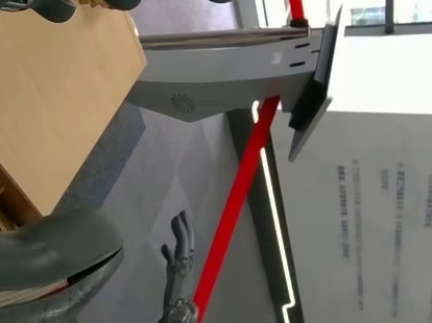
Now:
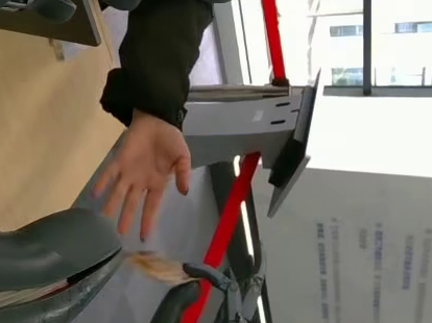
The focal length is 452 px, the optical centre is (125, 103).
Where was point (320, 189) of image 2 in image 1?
[342, 131]
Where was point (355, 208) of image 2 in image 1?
[376, 150]
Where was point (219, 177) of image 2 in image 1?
[237, 124]
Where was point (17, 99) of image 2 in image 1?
[24, 47]
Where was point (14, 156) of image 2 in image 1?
[25, 106]
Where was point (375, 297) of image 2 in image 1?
[396, 236]
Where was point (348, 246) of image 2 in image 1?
[368, 187]
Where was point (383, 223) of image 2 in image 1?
[405, 163]
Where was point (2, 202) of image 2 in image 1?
[16, 153]
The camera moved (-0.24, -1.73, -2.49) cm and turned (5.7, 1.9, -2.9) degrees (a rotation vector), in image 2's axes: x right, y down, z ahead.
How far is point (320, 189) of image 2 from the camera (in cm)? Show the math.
Same point in image 1: (342, 131)
Lens distortion: small
Corrected for the turn = (342, 131) rotated by (-5.7, -1.9, 2.9) degrees = (324, 186)
Disparity in x = 324 - 320 = 4 px, too small to triangulate
Estimated depth ≈ 265.7 cm
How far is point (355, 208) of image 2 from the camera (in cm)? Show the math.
Same point in image 1: (376, 150)
Lens distortion: small
Corrected for the turn = (376, 150) rotated by (-5.7, -1.9, 2.9) degrees = (357, 207)
Disparity in x = 357 - 355 = 2 px, too small to triangulate
Estimated depth ≈ 262.5 cm
